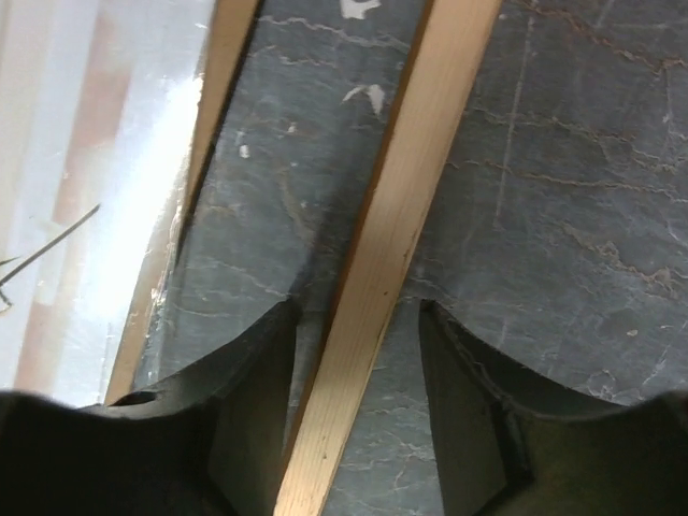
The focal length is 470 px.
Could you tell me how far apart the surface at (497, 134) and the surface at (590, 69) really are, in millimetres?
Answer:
roughly 33 mm
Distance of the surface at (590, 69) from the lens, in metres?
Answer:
The depth is 0.136 m.
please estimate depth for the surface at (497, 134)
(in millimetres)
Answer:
Approximately 140 mm.
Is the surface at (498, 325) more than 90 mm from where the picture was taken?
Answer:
yes
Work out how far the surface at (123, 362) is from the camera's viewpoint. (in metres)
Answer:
Somewhere near 0.153 m.
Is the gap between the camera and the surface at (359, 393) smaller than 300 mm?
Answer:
yes
